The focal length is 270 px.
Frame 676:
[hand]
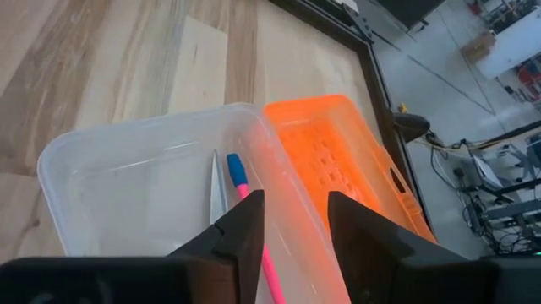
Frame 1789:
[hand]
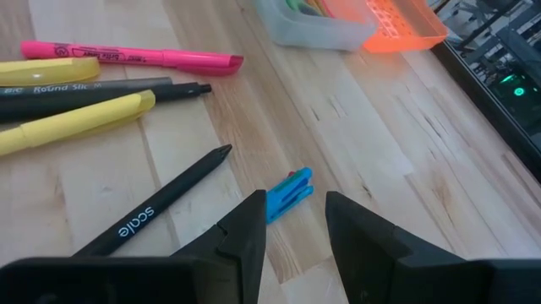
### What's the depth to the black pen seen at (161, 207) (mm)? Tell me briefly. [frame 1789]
It's 142 millimetres away.

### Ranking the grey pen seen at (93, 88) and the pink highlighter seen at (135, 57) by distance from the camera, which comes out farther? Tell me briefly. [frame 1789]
Looks like the pink highlighter.

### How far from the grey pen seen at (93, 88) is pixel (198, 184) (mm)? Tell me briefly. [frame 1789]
Close to 81 millimetres.

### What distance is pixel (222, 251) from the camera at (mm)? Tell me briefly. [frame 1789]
61 millimetres.

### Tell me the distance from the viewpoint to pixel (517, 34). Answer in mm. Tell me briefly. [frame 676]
Somewhere near 3686 millimetres.

